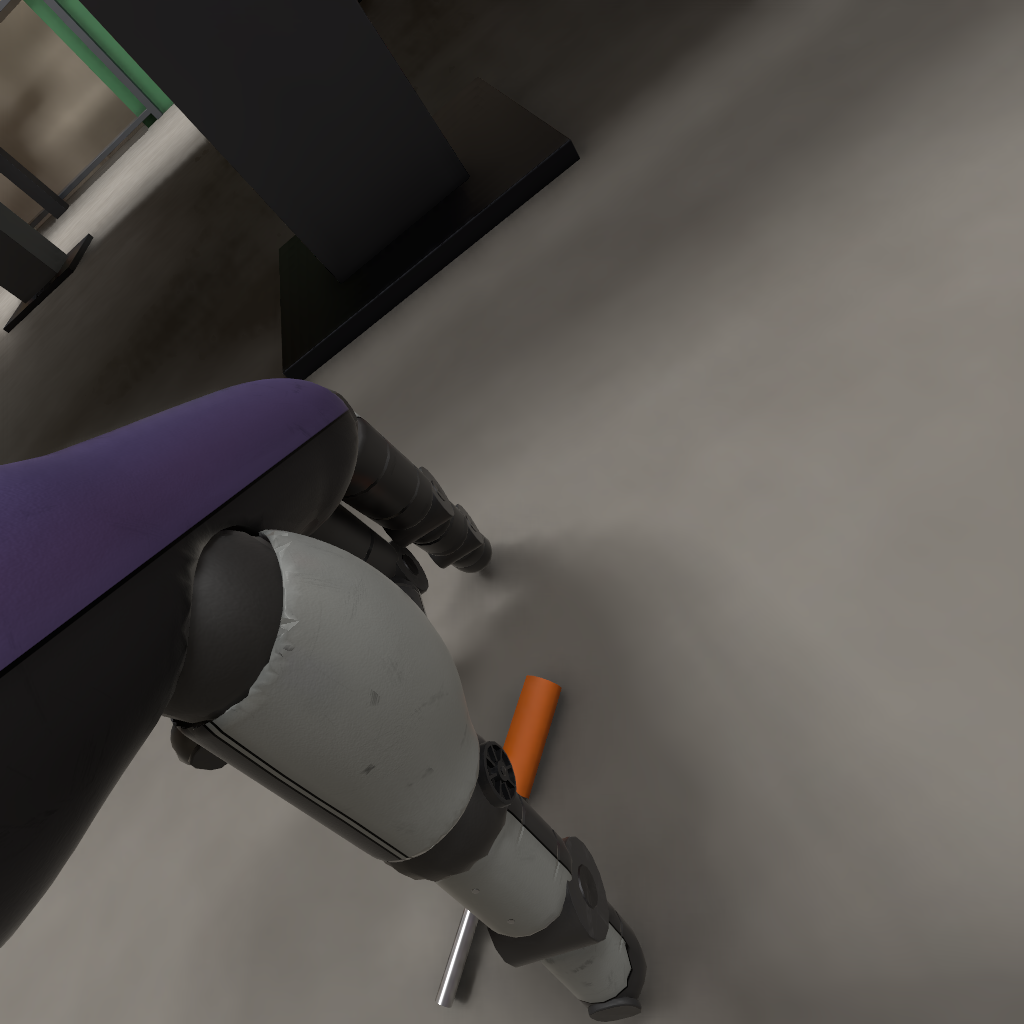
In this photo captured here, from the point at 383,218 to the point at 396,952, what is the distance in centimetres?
63.6

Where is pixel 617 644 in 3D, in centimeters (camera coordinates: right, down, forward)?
(5.0, 6.3, 29.7)

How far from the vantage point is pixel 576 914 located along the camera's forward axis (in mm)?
181

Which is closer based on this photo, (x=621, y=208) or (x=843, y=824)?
(x=843, y=824)

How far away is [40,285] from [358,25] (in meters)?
2.42

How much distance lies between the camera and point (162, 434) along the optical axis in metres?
0.13

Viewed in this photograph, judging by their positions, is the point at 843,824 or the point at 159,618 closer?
the point at 159,618

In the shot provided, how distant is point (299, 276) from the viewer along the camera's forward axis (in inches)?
30.68

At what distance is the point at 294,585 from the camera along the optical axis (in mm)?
124

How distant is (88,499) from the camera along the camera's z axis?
4.04 inches

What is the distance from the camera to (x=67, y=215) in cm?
399.8

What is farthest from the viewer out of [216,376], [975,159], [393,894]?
[216,376]

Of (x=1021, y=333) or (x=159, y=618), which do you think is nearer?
(x=159, y=618)

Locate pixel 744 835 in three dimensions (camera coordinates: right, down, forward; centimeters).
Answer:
(8.5, 11.8, 22.8)

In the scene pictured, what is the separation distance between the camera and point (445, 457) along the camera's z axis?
0.45 meters

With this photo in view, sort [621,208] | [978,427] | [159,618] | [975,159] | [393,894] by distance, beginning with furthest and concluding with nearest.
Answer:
[621,208] → [975,159] → [393,894] → [978,427] → [159,618]

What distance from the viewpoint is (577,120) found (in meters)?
0.63

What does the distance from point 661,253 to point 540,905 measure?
1.336ft

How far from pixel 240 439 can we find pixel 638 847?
21.2cm

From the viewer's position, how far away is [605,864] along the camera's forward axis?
248mm

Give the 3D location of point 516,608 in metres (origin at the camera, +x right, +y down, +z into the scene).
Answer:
(0.002, 0.053, 0.341)

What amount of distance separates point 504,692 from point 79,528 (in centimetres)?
24.5

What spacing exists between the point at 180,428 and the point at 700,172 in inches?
18.14
